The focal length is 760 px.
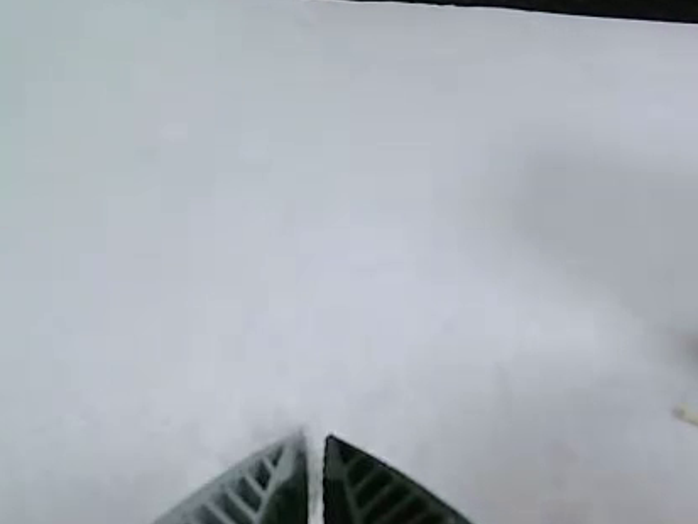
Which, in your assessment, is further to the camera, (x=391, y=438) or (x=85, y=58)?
(x=85, y=58)

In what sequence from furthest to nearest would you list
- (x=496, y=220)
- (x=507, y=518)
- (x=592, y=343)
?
(x=496, y=220) > (x=592, y=343) > (x=507, y=518)

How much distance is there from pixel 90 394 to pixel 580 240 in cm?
19.2

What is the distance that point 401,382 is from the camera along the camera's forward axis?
0.259 meters

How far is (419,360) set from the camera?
26.4 cm

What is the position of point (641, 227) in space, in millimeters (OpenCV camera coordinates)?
(115, -13, 301)

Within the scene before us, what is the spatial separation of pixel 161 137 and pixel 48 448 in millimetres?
169

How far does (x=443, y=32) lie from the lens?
0.413 meters

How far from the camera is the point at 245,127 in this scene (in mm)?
368

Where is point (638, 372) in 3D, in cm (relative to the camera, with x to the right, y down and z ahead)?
(9.7, 3.7, 25.4)

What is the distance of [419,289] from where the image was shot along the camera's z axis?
0.288 meters

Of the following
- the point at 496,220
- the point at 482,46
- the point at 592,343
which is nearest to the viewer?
the point at 592,343

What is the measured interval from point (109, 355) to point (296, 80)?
0.182 metres

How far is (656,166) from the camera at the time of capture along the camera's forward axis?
0.326 meters

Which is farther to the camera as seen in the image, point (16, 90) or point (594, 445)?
point (16, 90)

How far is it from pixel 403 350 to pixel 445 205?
78 mm

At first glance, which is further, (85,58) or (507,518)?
(85,58)

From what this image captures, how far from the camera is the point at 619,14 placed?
2.097ft

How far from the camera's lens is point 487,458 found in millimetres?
236

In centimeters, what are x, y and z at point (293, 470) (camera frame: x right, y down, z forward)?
(-0.9, 3.5, 12.5)

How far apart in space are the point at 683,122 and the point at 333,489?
0.286 metres

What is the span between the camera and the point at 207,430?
0.251m

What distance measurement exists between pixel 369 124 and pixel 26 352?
181 millimetres
